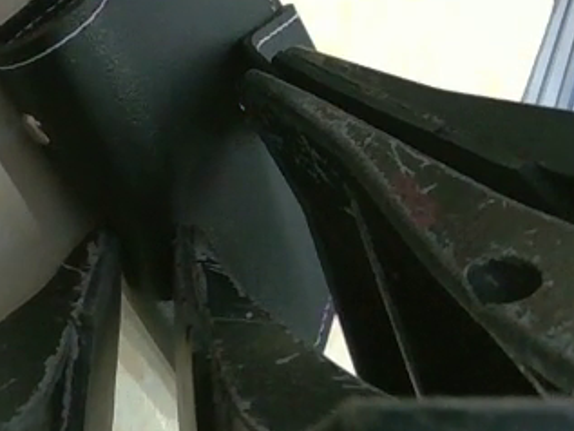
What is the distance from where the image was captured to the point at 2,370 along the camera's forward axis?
0.075m

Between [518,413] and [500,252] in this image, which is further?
[500,252]

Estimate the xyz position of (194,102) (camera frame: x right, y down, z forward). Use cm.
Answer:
(-1.8, -2.2, 15.0)

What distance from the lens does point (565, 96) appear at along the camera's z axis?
1.809 feet

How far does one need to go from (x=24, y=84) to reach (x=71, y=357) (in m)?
0.055

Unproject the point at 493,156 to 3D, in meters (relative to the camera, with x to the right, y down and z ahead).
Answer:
(0.029, -0.009, 0.121)

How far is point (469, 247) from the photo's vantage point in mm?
109

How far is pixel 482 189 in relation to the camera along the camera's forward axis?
0.117m

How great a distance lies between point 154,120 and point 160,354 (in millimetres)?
59

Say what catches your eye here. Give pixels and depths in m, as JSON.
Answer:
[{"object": "black card holder", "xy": [156, 60], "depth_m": 0.138}]

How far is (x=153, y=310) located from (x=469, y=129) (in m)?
0.071

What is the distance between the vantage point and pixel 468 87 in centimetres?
37.1

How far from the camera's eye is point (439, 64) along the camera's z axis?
1.093ft

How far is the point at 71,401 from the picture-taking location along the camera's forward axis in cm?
6.6

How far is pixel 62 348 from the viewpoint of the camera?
0.273 ft

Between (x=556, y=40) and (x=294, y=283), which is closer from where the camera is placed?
(x=294, y=283)
